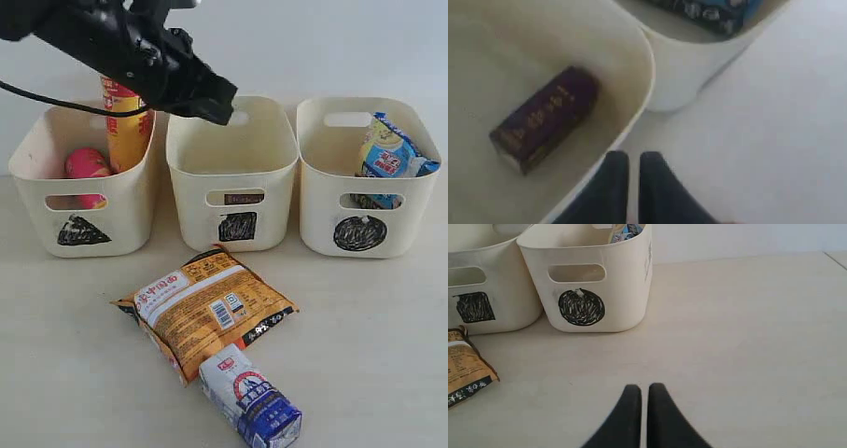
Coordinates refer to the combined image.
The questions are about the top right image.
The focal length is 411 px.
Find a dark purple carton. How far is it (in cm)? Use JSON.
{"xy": [545, 119], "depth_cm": 32.4}
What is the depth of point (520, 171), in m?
0.34
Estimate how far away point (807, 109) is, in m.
0.42
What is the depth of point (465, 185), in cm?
33.9
